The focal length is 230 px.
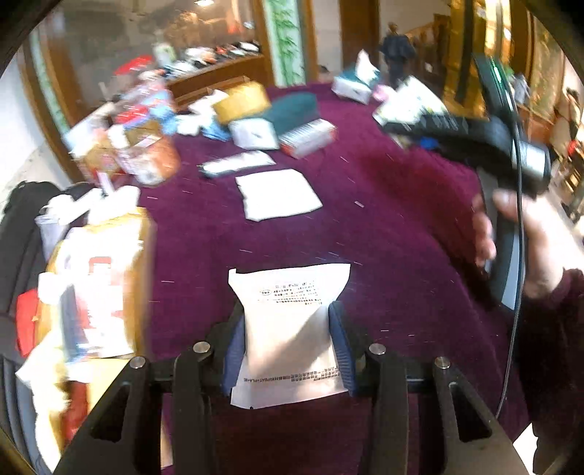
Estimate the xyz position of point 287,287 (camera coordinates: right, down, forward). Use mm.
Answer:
(-2, 25, 136)

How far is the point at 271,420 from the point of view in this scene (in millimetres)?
131

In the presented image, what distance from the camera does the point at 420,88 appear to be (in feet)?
0.540

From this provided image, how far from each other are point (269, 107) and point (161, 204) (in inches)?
9.31

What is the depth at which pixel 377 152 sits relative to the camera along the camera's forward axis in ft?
1.020

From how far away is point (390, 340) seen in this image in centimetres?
15.8

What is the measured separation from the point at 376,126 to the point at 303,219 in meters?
0.282

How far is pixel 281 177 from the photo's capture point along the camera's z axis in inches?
11.38

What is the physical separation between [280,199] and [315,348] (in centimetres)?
18.7

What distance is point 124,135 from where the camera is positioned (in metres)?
0.245

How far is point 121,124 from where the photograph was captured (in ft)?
0.765

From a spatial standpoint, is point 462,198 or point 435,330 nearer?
point 435,330

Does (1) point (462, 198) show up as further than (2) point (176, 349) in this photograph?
Yes

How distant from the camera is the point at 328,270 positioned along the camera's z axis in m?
0.142

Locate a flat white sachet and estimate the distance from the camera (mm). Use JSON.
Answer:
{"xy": [288, 329], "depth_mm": 122}

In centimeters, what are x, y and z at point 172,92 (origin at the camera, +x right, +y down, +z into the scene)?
(-57.5, -75.9, 80.2)

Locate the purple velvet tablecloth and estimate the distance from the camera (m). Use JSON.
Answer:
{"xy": [383, 227], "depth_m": 0.226}

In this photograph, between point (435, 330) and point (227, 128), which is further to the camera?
point (227, 128)

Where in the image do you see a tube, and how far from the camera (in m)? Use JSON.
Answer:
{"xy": [237, 164], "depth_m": 0.302}

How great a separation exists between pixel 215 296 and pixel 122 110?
0.460 meters
